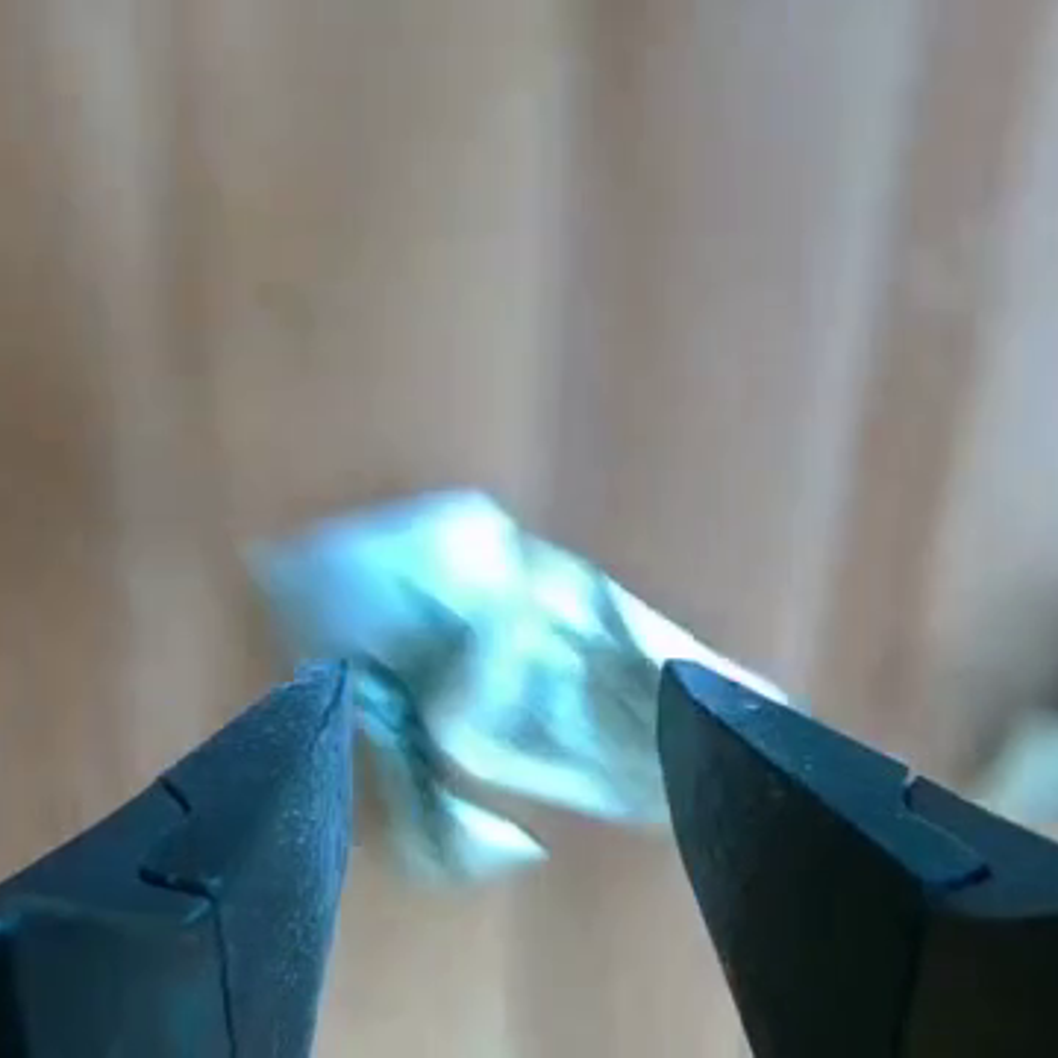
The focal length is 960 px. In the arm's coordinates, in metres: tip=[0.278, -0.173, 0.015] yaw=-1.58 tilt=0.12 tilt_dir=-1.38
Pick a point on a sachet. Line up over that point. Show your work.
Sachet: at (498, 692)
Where the gripper would land: (479, 607)
Offset right in the picture ≈ 0.003 m
Offset up in the picture ≈ -0.013 m
Picture right, in the arm's axes = (cos(yaw), sin(yaw)) = (cos(-1.58), sin(-1.58)) = (-0.009, -1.000)
Picture up, in the arm's axes = (-sin(yaw), cos(yaw)) = (1.000, -0.009)
Move = offset right × picture right + offset up × picture up = 0.003 × (-0.009, -1.000) + (-0.013) × (1.000, -0.009) = (-0.013, -0.003) m
Target = tip + move = (0.278, -0.173) + (-0.013, -0.003) = (0.265, -0.176) m
Distance to move = √((-0.013)² + (-0.003)²) = 0.013 m
Lined up before the move (within 0.02 m)? 0.013 < 0.02, so yes
